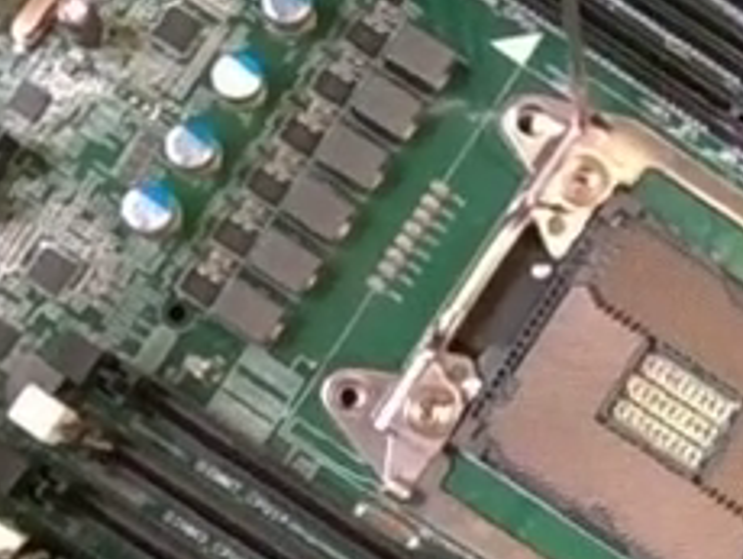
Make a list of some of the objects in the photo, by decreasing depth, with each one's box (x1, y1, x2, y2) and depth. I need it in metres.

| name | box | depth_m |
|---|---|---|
| blue silver capacitor | [162, 116, 223, 174] | 0.209 |
| blue silver capacitor | [120, 178, 184, 236] | 0.208 |
| white plastic connector | [10, 385, 81, 446] | 0.197 |

